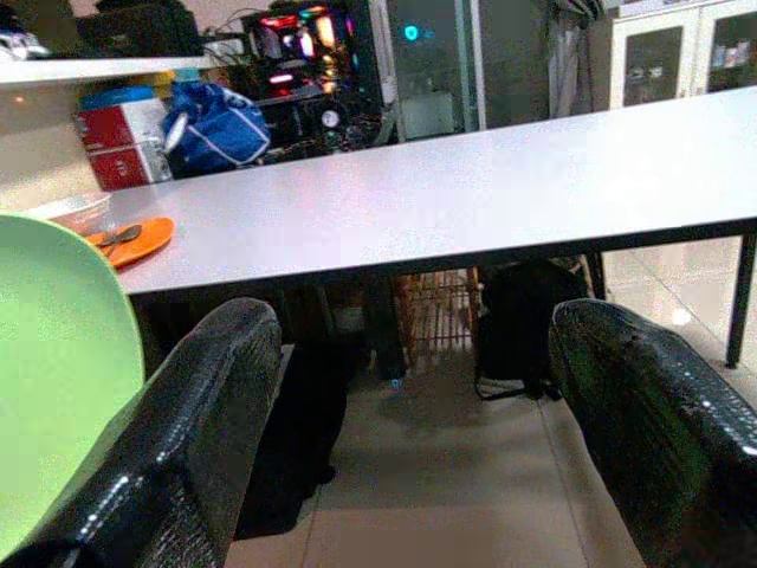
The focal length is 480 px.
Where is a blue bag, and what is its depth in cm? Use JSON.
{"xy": [217, 130], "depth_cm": 124.0}
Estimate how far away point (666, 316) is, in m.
1.371
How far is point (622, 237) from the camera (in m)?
0.450
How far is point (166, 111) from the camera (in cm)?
134.4
